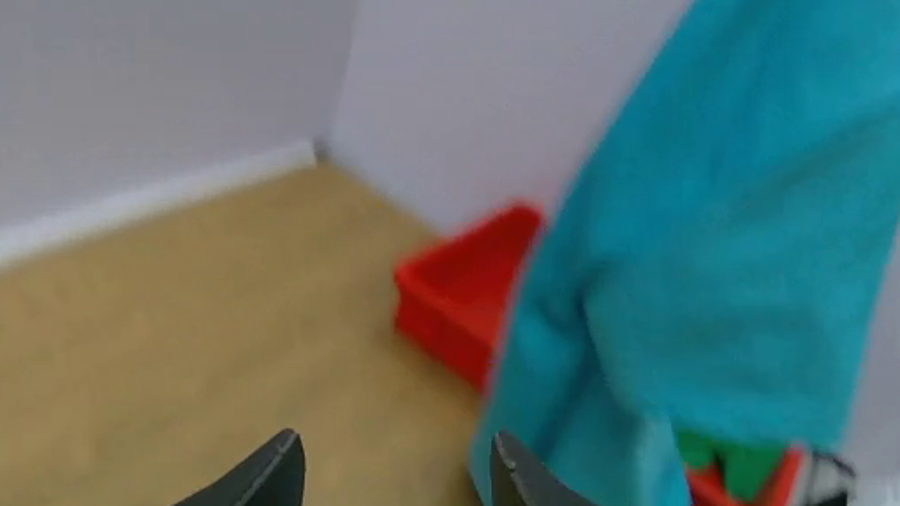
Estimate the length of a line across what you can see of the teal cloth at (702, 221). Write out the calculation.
Real size ≈ 13.8 cm
Endpoints: (573, 187), (883, 269)
Size in pixels = sqrt((883 - 573)^2 + (269 - 187)^2) = 321 px
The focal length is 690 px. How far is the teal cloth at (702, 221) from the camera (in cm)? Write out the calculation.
Depth = focal length * real size / size in pixels = 690 * 13.8 / 321 = 29.7 cm
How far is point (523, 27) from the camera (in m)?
0.81
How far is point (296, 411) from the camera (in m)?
0.62
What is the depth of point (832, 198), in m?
0.28
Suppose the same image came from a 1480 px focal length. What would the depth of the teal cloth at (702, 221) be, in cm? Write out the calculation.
Depth = focal length * real size / size in pixels = 1480 * 13.8 / 321 = 63.6 cm
